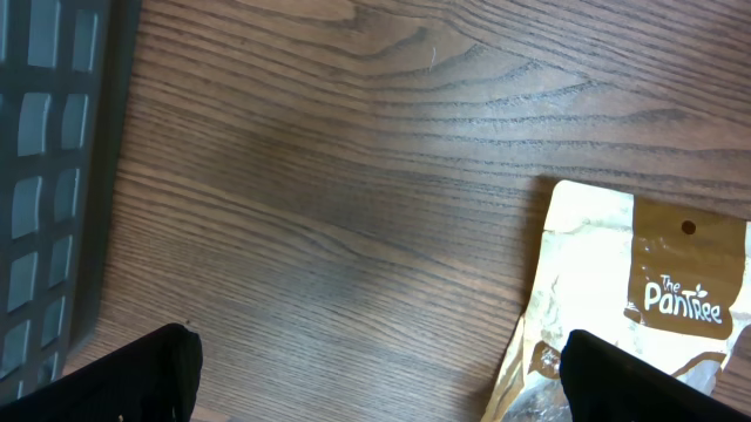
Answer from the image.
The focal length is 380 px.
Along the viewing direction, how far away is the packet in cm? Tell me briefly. I'd estimate 19.7 cm.
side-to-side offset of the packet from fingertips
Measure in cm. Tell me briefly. I'd say 13.9 cm right.
